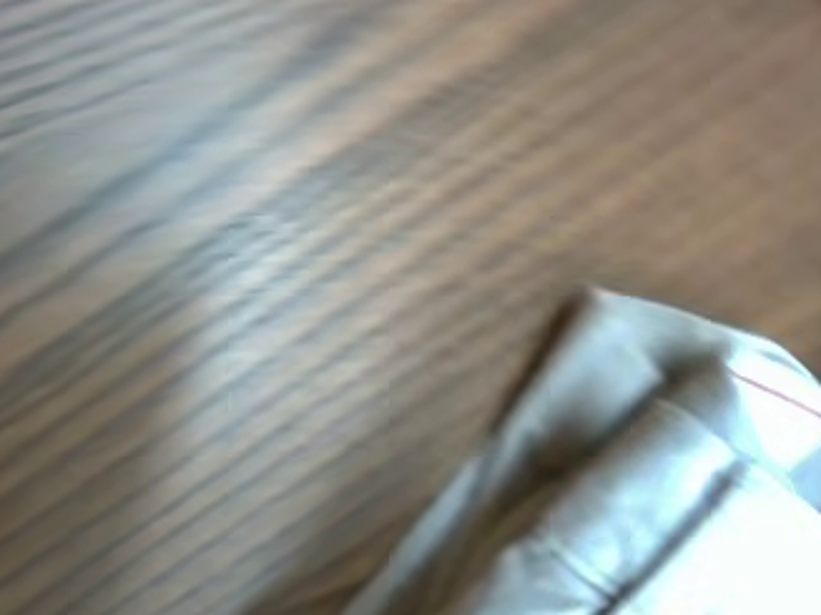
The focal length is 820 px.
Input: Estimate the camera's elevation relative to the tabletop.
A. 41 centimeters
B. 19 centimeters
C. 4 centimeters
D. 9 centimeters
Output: B.
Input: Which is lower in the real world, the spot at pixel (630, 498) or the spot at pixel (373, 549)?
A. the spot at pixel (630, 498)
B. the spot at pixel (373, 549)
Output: B.
